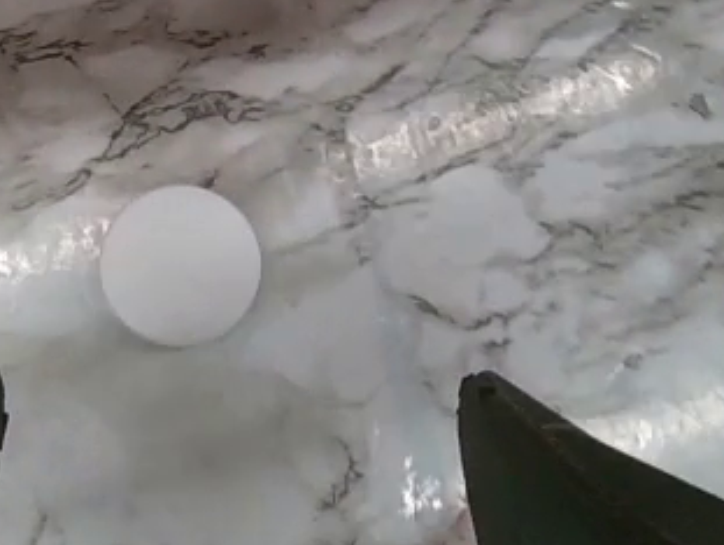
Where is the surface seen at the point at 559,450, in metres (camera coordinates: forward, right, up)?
(0.110, 0.023, -0.021)

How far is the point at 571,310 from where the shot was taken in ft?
0.81

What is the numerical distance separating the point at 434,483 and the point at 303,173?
0.09m

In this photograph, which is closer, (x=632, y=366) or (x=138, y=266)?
(x=138, y=266)

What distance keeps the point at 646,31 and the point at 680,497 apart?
18.2 cm

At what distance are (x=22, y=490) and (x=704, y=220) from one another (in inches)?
7.51

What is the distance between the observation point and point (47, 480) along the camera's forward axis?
0.22 m

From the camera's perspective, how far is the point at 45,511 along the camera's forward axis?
0.722 feet

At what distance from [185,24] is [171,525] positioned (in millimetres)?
126

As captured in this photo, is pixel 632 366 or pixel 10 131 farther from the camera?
pixel 632 366

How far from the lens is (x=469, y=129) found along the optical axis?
9.48 inches

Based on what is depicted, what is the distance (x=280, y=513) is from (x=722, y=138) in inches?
6.04

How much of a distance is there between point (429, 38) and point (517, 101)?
0.03 meters

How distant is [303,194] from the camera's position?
233 mm

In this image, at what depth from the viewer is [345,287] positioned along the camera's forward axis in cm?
23.4

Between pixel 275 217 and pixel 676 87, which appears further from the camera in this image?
pixel 676 87

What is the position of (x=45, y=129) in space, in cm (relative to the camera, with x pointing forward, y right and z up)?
(22.0, -7.9, 3.6)

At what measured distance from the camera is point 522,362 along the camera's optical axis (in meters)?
0.24

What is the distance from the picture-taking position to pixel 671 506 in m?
0.09

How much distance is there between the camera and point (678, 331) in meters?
0.25

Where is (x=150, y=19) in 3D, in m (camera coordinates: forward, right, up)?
(0.225, -0.053, 0.064)
